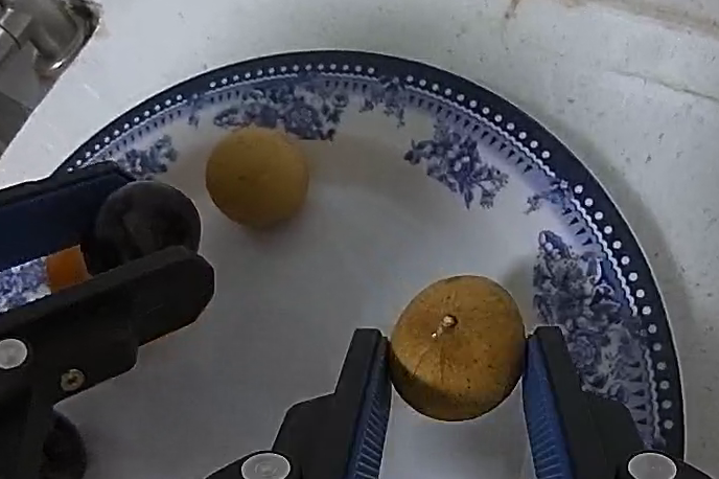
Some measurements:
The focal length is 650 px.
<question>closer to camera: the small brown fruit at <460, 339> or the blue-and-white plate at <437, 178>?</question>
<answer>The small brown fruit</answer>
<question>The small brown fruit at <460, 339> width?</question>
<answer>1 in</answer>
